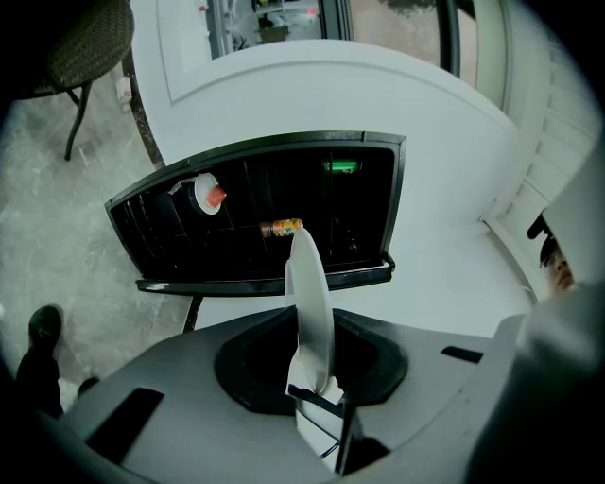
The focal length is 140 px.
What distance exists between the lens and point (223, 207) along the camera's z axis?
1.835 feet

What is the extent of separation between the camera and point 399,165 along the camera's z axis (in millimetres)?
283

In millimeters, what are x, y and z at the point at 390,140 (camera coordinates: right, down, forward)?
(189, -220, 254)

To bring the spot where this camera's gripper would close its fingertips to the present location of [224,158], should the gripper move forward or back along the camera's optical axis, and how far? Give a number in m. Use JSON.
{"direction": "forward", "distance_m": 0.148}

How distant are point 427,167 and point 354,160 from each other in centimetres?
63.6

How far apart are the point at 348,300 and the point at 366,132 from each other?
0.725m

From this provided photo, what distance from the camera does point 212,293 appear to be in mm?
395

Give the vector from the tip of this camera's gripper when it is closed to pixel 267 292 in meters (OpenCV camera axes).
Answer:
(-0.117, 0.101, 0.282)

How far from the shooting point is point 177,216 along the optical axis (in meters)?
0.468

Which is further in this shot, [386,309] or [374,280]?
[386,309]

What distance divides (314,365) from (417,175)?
38.55 inches

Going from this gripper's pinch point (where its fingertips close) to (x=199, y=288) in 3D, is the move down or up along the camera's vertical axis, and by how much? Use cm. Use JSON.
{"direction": "down", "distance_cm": 11.0}

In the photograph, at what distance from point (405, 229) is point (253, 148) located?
3.421ft

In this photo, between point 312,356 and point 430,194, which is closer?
point 312,356

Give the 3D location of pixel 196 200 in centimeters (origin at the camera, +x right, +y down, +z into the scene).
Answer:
(-33.5, -11.7, 36.9)

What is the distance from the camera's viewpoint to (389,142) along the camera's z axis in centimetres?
25.7

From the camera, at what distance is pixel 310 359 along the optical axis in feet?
0.298

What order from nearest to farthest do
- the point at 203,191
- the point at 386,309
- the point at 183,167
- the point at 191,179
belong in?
1. the point at 183,167
2. the point at 191,179
3. the point at 203,191
4. the point at 386,309

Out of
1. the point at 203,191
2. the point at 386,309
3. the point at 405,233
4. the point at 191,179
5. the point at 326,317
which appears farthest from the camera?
the point at 405,233

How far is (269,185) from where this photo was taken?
20.38 inches

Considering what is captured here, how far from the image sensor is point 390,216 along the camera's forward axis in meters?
0.353

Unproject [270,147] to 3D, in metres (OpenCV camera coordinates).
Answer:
(-0.070, -0.184, 0.257)

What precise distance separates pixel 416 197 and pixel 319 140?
83.8 centimetres

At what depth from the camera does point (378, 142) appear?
0.846ft

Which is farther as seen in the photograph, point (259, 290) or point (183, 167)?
point (259, 290)

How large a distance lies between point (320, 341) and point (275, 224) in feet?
1.541

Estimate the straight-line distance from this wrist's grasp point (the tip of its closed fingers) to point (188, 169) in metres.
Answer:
0.378
